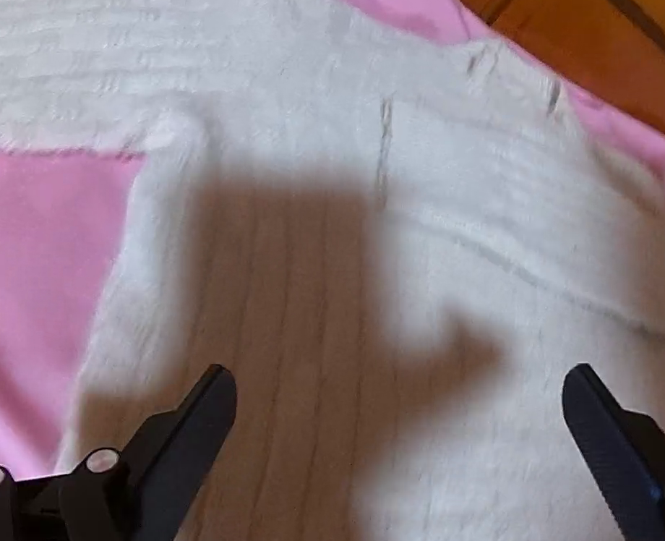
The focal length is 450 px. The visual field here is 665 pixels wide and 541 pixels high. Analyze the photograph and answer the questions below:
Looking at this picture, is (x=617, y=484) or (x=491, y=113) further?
(x=491, y=113)

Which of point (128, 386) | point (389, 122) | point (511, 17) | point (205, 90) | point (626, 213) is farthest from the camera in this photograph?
point (511, 17)

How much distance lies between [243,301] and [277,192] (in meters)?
0.05

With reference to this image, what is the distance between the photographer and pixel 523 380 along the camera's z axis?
0.20 meters

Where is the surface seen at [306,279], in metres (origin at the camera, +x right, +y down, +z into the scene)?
(-0.011, 0.004, 0.180)

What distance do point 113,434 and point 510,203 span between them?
0.23m

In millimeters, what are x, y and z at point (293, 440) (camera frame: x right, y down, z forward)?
(-15, 60, 149)

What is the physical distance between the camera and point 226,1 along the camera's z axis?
220 mm

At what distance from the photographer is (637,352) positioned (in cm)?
24.0

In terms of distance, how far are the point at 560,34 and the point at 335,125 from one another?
35.1 cm

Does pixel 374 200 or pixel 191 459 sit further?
pixel 374 200

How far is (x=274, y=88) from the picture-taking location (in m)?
0.21

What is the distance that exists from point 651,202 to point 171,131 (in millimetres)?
413

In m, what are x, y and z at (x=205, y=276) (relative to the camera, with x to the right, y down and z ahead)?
(-0.048, 0.003, 0.163)

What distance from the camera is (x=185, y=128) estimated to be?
18.0cm

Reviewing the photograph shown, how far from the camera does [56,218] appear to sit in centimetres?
15.1

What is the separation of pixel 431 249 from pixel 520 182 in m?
0.09

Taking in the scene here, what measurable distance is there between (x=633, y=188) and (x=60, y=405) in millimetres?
444

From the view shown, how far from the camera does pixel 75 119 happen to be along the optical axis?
165 millimetres

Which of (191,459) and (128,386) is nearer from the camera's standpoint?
(191,459)

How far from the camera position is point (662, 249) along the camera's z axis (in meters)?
0.28

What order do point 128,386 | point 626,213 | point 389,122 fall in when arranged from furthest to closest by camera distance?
point 626,213 > point 389,122 > point 128,386

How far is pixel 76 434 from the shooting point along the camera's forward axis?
0.393ft
